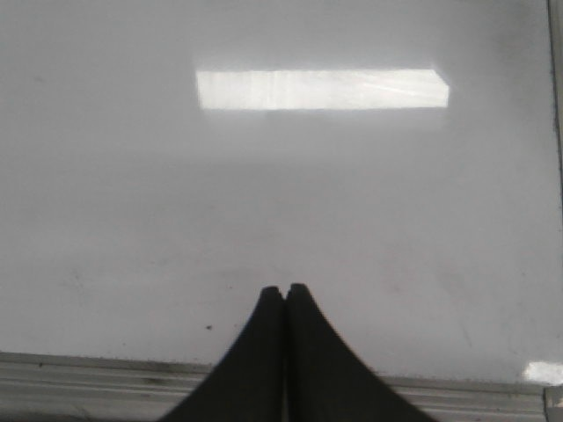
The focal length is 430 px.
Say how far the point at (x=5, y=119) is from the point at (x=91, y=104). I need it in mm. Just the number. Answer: 34
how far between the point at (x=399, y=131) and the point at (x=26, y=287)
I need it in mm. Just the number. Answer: 155
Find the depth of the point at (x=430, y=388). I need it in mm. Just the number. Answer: 154
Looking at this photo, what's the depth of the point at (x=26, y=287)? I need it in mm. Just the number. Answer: 163
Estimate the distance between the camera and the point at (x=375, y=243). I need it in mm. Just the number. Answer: 165
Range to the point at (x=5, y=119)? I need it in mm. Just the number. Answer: 173
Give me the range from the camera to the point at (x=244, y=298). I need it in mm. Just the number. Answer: 162
